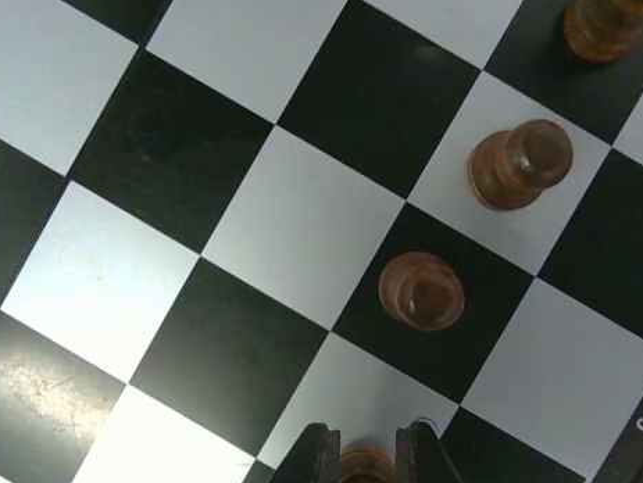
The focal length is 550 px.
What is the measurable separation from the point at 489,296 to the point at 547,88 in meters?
0.045

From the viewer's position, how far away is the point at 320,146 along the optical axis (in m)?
0.114

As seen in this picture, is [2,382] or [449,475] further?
[2,382]

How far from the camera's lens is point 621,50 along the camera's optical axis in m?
0.104

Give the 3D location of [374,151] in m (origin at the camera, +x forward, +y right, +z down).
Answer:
(0.114, 0.011, -0.019)

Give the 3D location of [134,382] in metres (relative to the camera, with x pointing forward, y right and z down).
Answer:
(0.117, -0.039, 0.030)

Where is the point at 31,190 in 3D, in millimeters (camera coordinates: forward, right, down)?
(119, -61, -11)

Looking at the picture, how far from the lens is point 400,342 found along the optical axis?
0.113 metres

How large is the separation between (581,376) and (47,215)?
11.8cm

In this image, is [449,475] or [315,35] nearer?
[449,475]

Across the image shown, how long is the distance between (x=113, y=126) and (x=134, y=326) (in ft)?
0.138

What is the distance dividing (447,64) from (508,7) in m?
0.017

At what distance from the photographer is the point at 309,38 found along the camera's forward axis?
0.377 feet

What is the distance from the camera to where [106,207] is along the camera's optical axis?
0.118 meters

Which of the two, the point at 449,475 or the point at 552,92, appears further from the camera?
the point at 552,92

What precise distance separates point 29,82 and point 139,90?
23 mm

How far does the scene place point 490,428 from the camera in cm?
11.1

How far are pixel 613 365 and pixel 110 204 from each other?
0.365ft

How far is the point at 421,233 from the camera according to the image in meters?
0.112

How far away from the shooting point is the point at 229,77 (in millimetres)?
116

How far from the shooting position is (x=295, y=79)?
115 mm
